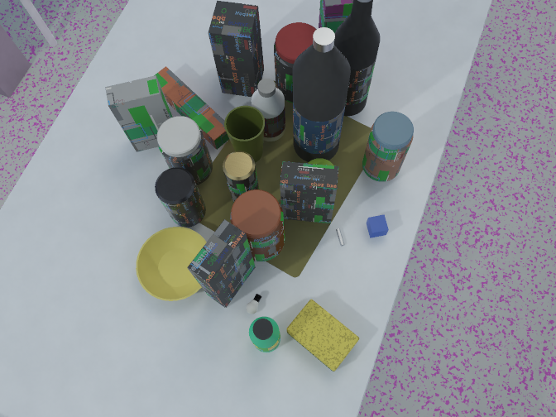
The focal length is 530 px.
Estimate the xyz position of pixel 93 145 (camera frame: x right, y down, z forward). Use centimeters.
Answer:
(-36.0, -12.4, 103.8)

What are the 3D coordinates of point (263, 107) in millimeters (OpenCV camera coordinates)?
(-25, -177, 926)

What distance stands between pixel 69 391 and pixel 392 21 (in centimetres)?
94.1

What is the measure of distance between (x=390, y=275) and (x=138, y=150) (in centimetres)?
52.7

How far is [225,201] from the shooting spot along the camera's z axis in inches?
38.81

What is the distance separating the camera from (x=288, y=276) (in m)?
0.931

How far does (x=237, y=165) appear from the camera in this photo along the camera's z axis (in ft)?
2.831

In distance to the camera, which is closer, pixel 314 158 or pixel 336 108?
pixel 336 108

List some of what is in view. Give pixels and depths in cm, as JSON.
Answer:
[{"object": "block", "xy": [376, 226], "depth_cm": 92.8}, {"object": "jar", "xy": [260, 222], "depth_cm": 81.9}, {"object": "bottle", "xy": [319, 97], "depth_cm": 79.5}]

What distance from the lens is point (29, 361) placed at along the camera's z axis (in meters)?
0.893

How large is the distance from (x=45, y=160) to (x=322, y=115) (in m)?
0.555

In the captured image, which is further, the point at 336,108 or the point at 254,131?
the point at 254,131

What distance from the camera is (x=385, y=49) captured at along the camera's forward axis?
1.096 meters

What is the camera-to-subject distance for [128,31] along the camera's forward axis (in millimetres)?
1134

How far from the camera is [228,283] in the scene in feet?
2.740

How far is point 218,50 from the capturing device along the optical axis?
0.941 m

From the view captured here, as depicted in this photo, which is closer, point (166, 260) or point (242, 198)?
point (242, 198)

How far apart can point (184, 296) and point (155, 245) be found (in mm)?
114
